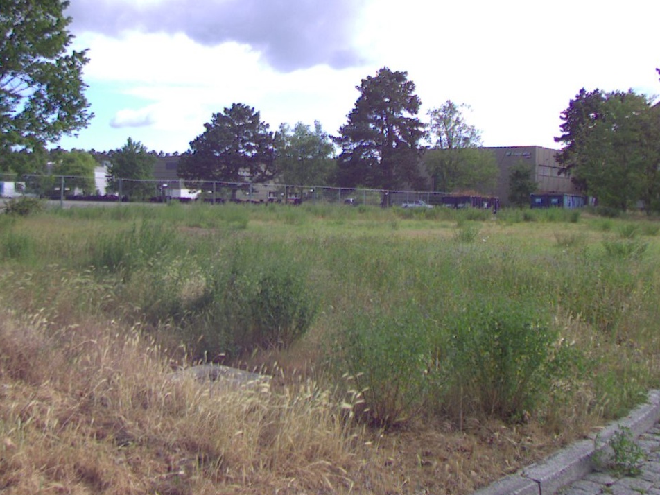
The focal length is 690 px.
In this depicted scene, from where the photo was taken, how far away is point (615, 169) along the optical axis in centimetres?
5646

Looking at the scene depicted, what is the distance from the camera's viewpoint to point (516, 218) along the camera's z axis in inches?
1523

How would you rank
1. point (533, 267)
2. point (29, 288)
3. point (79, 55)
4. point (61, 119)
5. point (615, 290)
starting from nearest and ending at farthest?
1. point (29, 288)
2. point (615, 290)
3. point (533, 267)
4. point (79, 55)
5. point (61, 119)

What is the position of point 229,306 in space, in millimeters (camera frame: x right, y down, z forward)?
(-1081, 595, 7272)

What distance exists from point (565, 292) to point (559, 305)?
0.59 meters

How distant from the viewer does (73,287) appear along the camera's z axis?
23.4 feet

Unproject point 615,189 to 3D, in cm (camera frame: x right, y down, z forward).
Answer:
(2227, -457, 5852)

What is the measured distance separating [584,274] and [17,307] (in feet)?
22.9

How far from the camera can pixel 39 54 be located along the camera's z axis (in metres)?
22.2

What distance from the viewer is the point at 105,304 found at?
7.11 metres

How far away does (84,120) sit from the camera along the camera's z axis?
26.1 m

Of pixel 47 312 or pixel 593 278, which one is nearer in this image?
pixel 47 312

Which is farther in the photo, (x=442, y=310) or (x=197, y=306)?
(x=442, y=310)

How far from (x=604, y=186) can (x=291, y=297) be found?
59411 mm

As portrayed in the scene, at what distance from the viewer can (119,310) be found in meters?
7.00

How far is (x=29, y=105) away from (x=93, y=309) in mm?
18157

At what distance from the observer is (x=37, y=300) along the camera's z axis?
6651 mm

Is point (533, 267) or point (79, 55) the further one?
point (79, 55)

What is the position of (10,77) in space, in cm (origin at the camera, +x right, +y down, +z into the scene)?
(-1145, -582, 2301)

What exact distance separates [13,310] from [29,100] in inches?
727

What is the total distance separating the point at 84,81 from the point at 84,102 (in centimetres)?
133

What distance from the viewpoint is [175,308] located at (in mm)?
6656

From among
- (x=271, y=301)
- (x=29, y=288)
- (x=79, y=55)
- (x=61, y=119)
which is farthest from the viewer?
(x=61, y=119)
